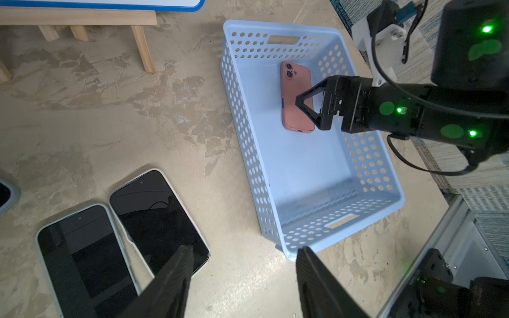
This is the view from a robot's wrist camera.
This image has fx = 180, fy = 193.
Input: How far across, left or right, is the pink phone seen at <295, 74> from the jaws?
Output: Right: 105 mm.
Input: Would the gripper still be short of the pink phone seen at <295, 74> after advancing 200 mm in the direction it points?
Output: Yes.
Input: up or down, tool frame, gripper line to the pink phone seen at <295, 74>, how far
Output: Up: 59 mm.
